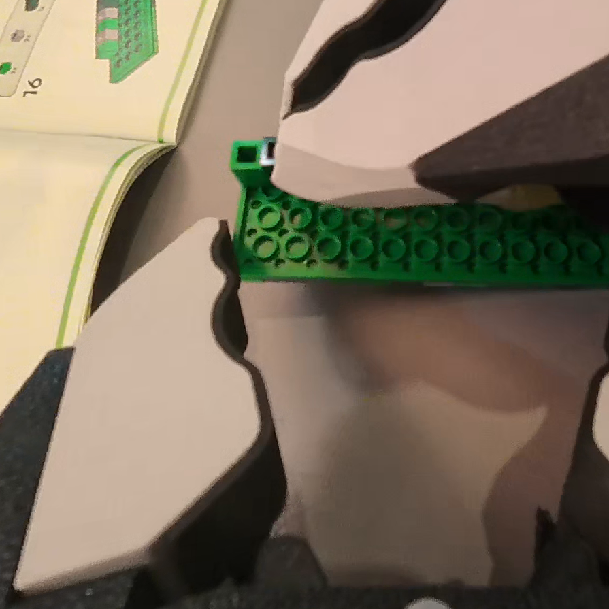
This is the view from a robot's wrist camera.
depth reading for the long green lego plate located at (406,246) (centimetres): 13
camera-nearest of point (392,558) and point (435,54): point (435,54)
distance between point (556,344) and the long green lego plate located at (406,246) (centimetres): 5
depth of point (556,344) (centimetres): 13
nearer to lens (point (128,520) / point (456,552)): point (128,520)
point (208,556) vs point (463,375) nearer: point (208,556)
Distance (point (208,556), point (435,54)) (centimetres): 8
